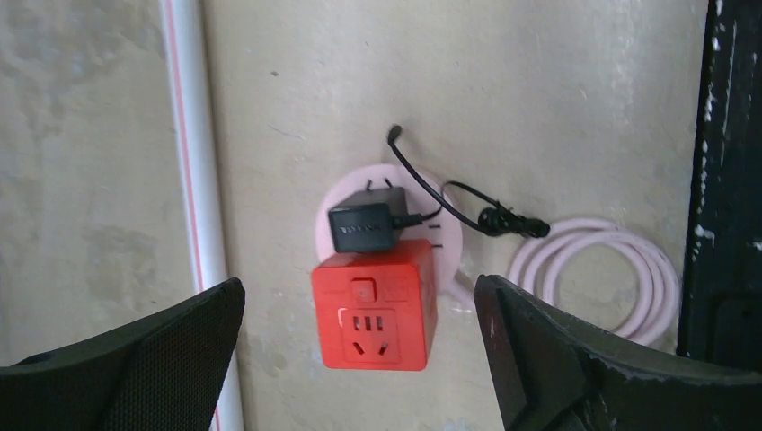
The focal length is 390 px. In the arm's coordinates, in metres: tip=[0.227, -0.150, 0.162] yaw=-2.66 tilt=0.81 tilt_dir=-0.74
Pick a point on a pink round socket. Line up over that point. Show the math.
Pink round socket: at (440, 229)
Going straight down, the gripper lands at: (412, 252)
Error right in the image ≈ 0.003 m
Error up in the image ≈ 0.006 m
Image right, in the arm's axes = (cos(yaw), sin(yaw)) = (cos(-2.66), sin(-2.66)) = (-0.886, -0.463)
Image up, in the arm's axes = (-sin(yaw), cos(yaw)) = (0.463, -0.886)
Move = error right × image right + error up × image up = 0.003 × (-0.886, -0.463) + 0.006 × (0.463, -0.886) = (0.000, -0.007) m
New position = tip + move = (0.227, -0.150) + (0.000, -0.007) = (0.227, -0.157) m
Distance to move = √(0.000² + (-0.007)²) = 0.007 m
Already lined up (within 0.02 m)? 0.007 < 0.02, so yes
